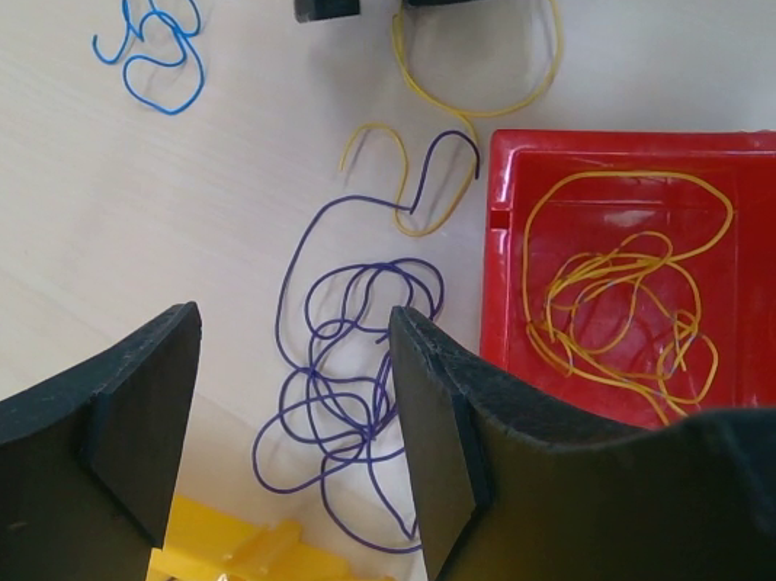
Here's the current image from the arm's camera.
### Estimate depth: the yellow tray near (240, 552).
Maybe 8.9 inches.

### Which way to the red tray near (496, 262) from the tool tip, left or right?
Confirmed: right.

### How far do the fingertips need to slide left or right to match up with the yellow tray near (240, 552)?
For the yellow tray near (240, 552): 1.0 inches left.

### Going 3 inches along the direction the fingers point: short of the red tray near (496, 262) still? Reply YES or NO.
NO

